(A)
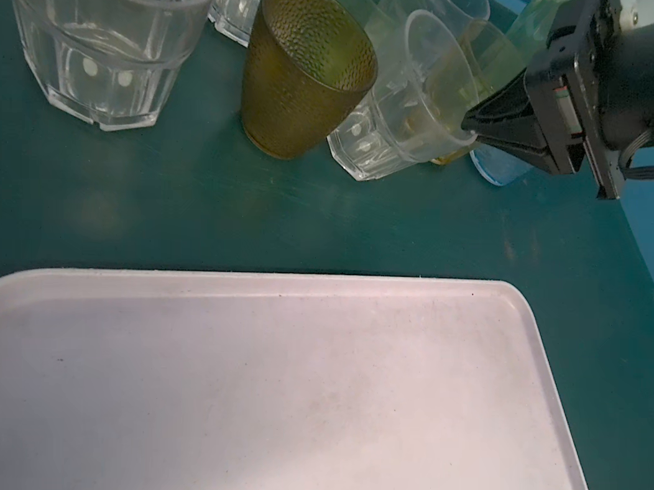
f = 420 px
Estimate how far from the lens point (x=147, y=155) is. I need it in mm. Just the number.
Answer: 261
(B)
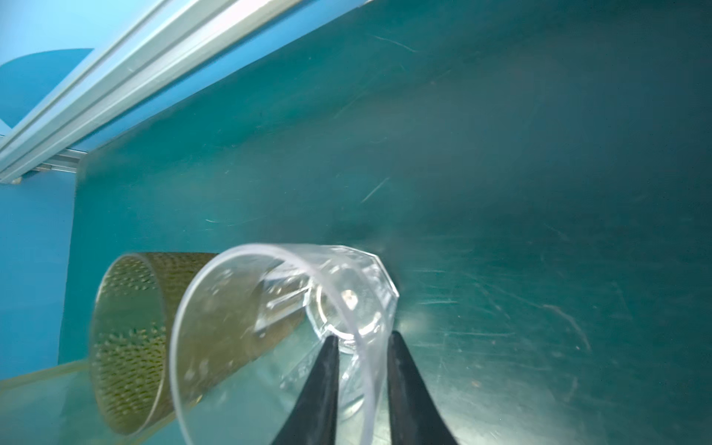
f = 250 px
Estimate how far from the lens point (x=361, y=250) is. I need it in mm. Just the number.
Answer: 173
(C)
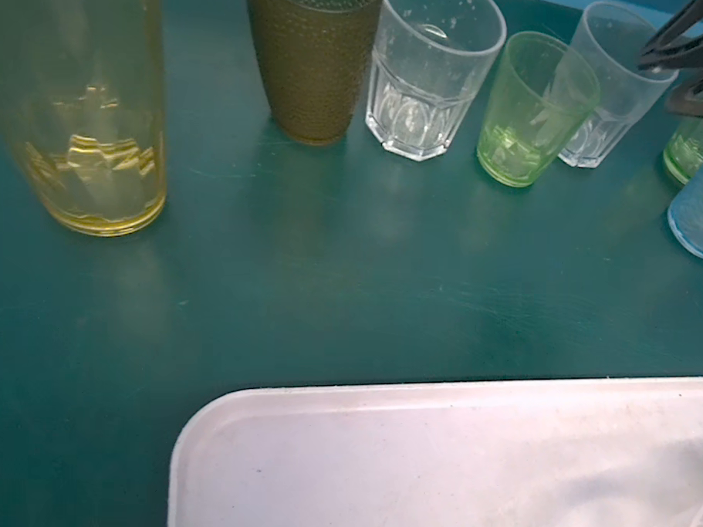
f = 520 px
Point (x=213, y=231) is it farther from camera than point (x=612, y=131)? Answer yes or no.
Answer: No.
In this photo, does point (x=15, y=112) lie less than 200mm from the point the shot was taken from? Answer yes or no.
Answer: No.
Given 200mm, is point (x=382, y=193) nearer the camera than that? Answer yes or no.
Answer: No.
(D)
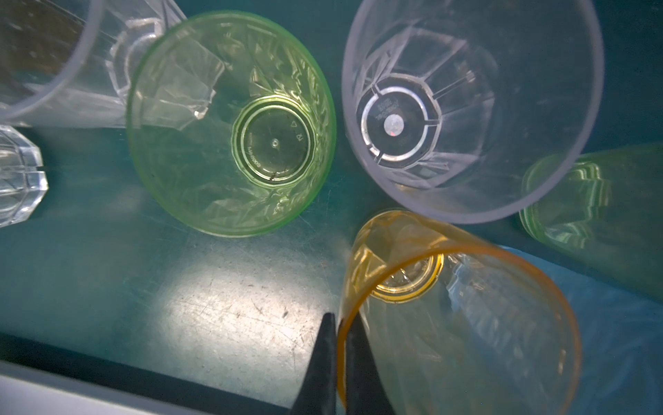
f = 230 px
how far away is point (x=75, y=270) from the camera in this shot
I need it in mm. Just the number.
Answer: 164
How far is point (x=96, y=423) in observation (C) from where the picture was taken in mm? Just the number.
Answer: 259
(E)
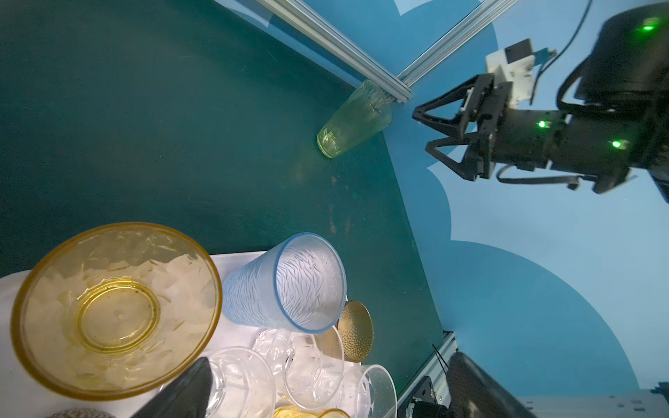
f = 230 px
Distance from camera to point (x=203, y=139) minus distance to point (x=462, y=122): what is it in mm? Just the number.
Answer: 67
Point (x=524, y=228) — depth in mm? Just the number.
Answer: 572
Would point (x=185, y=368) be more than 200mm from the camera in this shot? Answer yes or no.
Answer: No.
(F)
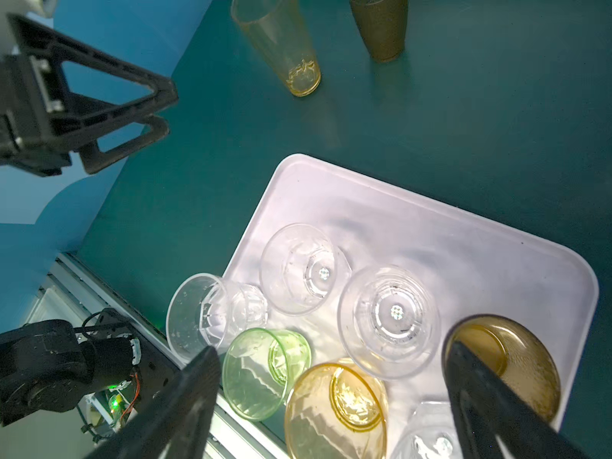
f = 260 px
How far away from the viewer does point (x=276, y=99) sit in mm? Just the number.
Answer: 447
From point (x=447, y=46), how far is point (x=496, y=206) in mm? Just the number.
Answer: 231
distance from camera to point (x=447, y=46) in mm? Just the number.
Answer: 336
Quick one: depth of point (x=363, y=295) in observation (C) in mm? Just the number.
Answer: 322
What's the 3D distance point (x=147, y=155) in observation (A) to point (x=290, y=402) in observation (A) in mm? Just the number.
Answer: 153
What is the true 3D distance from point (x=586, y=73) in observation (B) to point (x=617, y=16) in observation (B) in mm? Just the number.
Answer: 28
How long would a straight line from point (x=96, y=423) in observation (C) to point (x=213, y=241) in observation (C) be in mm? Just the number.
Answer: 109
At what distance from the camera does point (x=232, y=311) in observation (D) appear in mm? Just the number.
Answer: 172
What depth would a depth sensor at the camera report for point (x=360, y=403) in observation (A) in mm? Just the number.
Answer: 252
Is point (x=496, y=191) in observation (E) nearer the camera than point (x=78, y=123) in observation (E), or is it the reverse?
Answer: point (x=78, y=123) in observation (E)
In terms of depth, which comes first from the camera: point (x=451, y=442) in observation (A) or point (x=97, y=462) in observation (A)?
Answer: point (x=97, y=462) in observation (A)
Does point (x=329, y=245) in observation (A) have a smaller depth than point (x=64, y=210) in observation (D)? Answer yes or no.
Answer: No.
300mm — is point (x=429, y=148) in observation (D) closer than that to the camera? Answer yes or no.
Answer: Yes.
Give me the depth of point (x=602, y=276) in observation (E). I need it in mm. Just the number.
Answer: 494
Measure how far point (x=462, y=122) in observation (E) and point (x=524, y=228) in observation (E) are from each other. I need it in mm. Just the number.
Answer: 479
